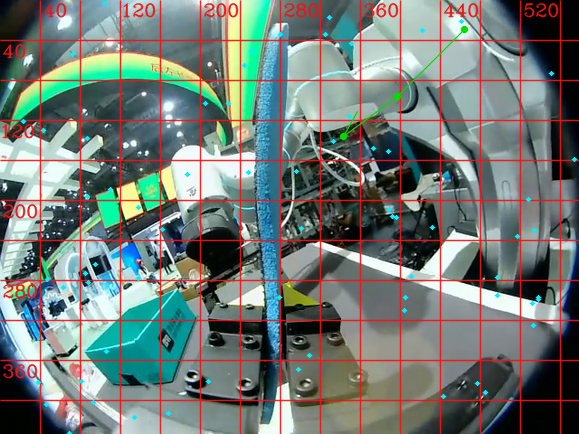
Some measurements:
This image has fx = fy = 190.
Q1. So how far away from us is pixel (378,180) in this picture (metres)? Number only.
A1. 4.18

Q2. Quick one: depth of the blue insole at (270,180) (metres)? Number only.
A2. 0.07

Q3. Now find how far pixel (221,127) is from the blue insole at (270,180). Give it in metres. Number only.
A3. 6.85

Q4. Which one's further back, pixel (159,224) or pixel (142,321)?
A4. pixel (159,224)

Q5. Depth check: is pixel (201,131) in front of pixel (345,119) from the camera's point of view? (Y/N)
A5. N.

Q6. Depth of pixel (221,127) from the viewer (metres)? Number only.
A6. 5.88

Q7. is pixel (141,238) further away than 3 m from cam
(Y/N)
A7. Y.

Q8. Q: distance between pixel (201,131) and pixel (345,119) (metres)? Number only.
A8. 6.89

